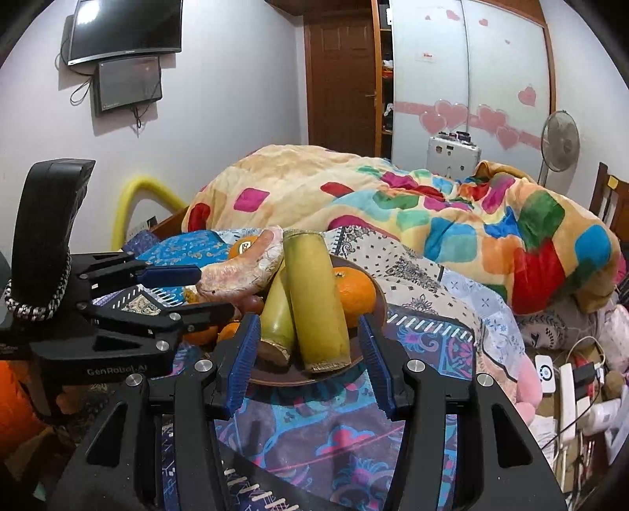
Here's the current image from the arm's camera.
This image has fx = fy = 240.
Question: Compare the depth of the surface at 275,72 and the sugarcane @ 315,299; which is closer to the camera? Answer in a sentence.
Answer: Weighing the surface at 275,72 against the sugarcane @ 315,299 for camera distance, the nearer is the sugarcane @ 315,299.

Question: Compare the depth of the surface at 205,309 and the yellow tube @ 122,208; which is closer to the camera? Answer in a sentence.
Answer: Weighing the surface at 205,309 against the yellow tube @ 122,208 for camera distance, the nearer is the surface at 205,309.

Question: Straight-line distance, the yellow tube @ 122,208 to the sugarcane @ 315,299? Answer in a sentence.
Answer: The vector from the yellow tube @ 122,208 to the sugarcane @ 315,299 has a length of 129.2 centimetres.

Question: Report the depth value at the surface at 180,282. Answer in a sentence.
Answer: The surface at 180,282 appears at a camera distance of 18.7 centimetres.

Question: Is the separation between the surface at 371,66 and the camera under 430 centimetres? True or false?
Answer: true

